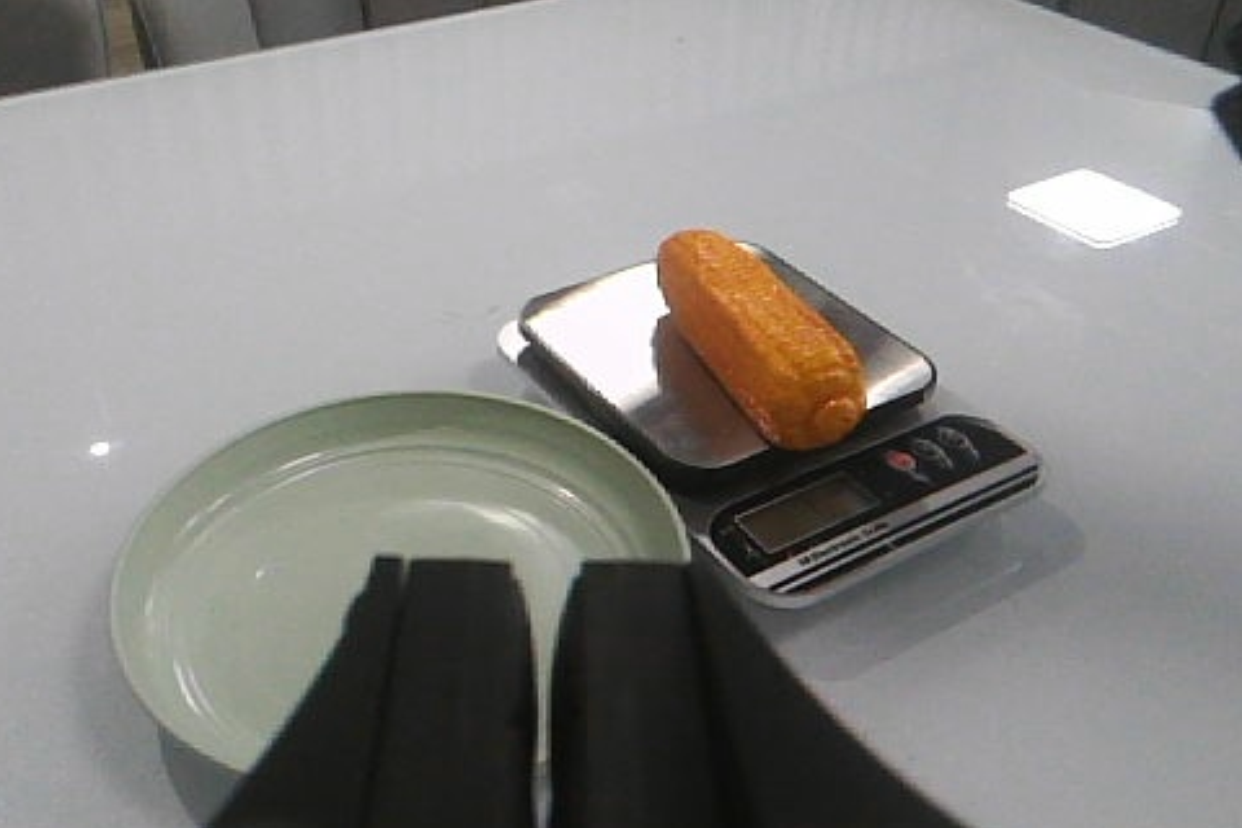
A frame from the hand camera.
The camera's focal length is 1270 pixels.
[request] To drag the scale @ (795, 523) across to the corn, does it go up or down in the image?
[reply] up
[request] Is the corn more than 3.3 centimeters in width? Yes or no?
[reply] yes
